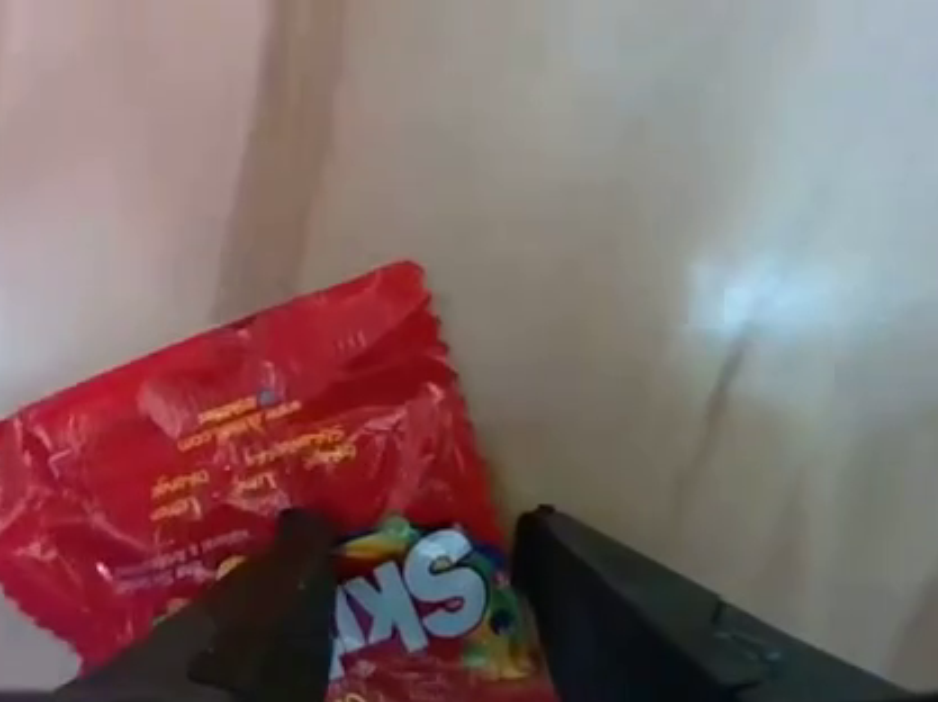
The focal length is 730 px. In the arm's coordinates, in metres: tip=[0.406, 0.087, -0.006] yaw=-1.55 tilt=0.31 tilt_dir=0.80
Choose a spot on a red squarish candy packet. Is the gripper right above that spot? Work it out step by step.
Red squarish candy packet: pixel (235, 482)
Where the gripper would land: (438, 538)
Offset right in the image ≈ -0.028 m
Offset up in the image ≈ 0.010 m
Image right, in the arm's axes = (cos(yaw), sin(yaw)) = (cos(-1.55), sin(-1.55)) = (0.021, -1.000)
Image up, in the arm's axes = (-sin(yaw), cos(yaw)) = (1.000, 0.021)
Move = offset right × image right + offset up × image up = -0.028 × (0.021, -1.000) + 0.010 × (1.000, 0.021) = (0.009, 0.028) m
New position = tip + move = (0.406, 0.087) + (0.009, 0.028) = (0.415, 0.115) m
Distance to move = √(0.009² + 0.028²) = 0.029 m
Lined up (within 0.02 m)? 0.029 ≥ 0.02, so no
